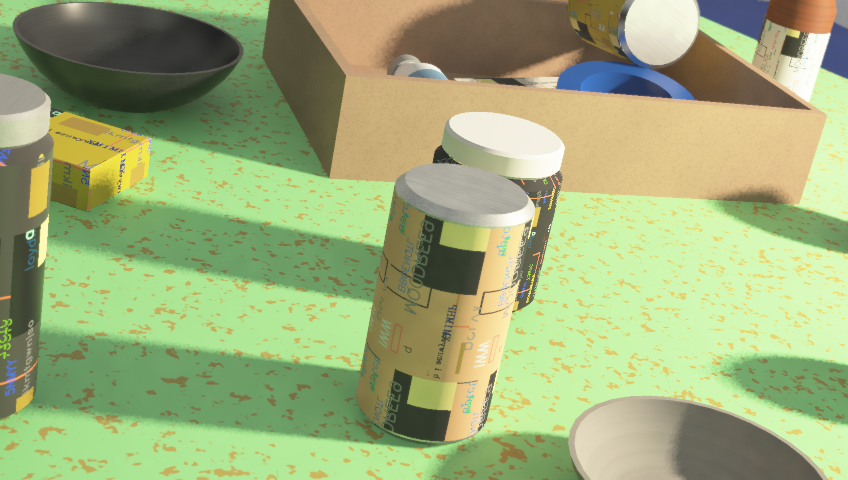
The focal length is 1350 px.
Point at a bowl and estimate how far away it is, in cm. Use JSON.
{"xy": [127, 50], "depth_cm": 105.2}
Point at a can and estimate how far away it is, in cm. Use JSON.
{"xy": [443, 302], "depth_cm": 60.9}
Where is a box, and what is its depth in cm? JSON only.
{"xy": [93, 160], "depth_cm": 81.2}
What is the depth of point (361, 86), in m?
0.904
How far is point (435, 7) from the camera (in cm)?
116.6
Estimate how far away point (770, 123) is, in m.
1.012
